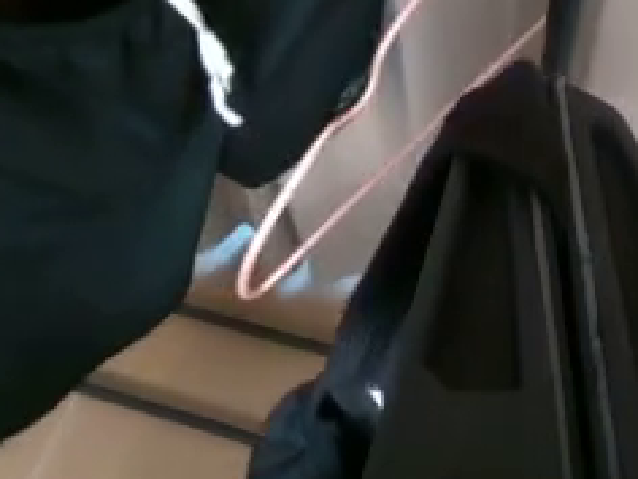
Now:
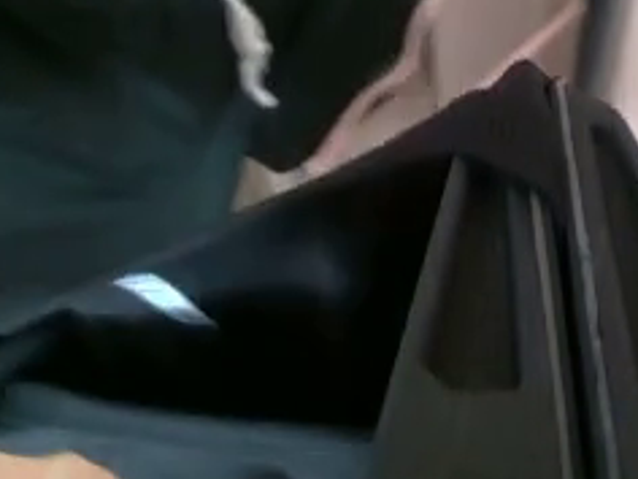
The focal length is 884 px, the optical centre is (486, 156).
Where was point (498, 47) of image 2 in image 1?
[467, 64]
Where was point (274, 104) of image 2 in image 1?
[241, 123]
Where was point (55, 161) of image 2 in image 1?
[20, 186]
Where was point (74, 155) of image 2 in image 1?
[39, 180]
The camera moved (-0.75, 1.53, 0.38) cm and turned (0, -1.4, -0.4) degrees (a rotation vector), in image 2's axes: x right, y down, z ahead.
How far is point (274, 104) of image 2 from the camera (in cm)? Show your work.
Match in image 1: (241, 123)
Lens distortion: small
Corrected for the turn = (241, 123) rotated by (0, 1.4, 0.4) degrees = (264, 122)
Shift in y = 122 - 104 = 18 px
Pixels from centre = 122 - 156 = -34 px
Depth = (focal length * move down - pixels from centre * move ahead) / shift = (884 * 1.53 - (-34) * 0.38) / 18 = (1352.52 - (-12.92)) / 18 = 1365.44 / 18 = 75.9 cm
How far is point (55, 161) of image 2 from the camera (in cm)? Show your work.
Match in image 1: (20, 186)
Lens distortion: too large to triangulate
Depth by eye ~ 60.8 cm
